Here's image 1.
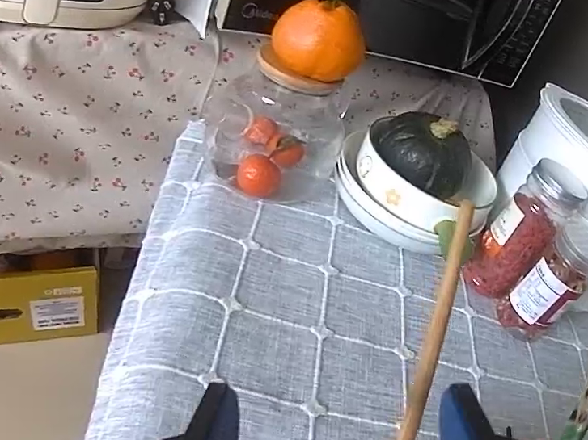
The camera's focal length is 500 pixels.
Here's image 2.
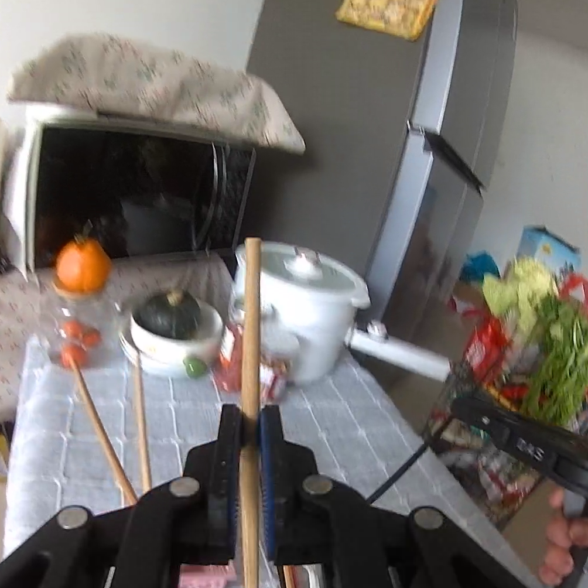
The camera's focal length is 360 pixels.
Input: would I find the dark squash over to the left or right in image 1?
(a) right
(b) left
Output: (a) right
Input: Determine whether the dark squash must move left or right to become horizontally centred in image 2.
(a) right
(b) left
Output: (a) right
